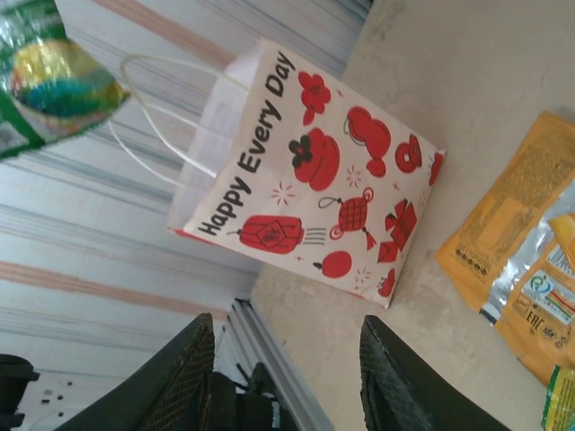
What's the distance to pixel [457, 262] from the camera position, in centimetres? 33.8 centimetres
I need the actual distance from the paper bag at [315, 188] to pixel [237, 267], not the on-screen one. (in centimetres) 54.0 centimetres
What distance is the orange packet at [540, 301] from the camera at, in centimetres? 26.9 centimetres
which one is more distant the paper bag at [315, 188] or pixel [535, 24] Pixel [535, 24]
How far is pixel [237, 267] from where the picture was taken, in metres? 0.821 metres
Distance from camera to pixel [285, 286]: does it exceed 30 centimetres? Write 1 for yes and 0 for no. 1
